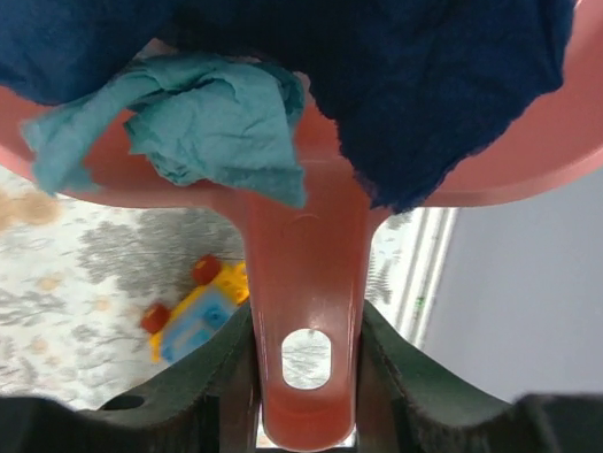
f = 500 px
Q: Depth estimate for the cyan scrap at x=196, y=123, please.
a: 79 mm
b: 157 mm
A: a
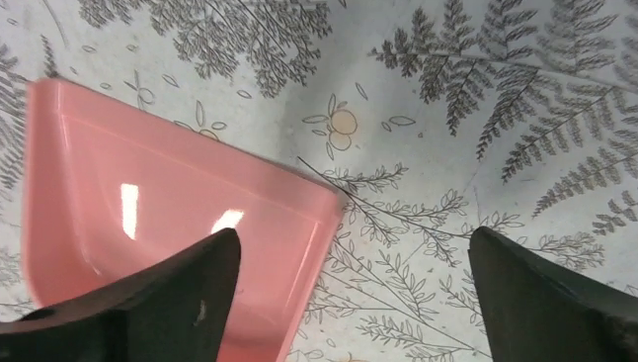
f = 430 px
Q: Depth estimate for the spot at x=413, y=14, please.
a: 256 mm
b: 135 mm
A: b
